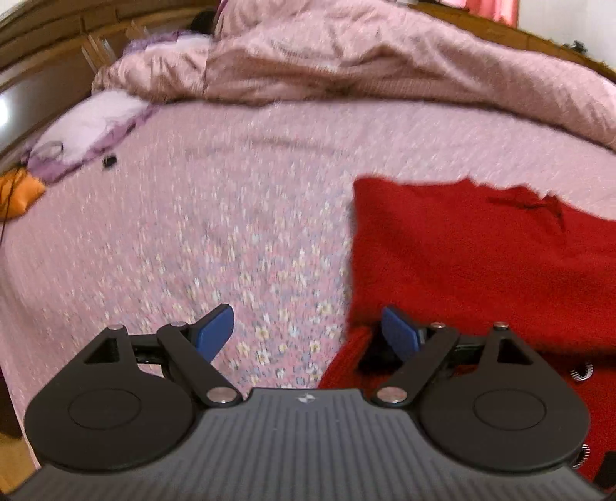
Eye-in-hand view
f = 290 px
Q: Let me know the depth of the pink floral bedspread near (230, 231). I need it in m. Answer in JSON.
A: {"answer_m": 0.279}
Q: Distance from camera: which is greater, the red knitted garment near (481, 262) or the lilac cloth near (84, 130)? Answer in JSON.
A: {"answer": "lilac cloth"}
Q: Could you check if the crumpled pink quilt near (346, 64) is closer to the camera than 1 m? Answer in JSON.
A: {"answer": true}
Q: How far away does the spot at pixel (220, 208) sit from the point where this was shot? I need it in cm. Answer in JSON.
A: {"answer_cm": 30.9}
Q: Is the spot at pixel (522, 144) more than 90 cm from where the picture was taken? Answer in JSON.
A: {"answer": false}
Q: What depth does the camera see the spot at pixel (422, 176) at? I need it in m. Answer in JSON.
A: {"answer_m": 0.339}
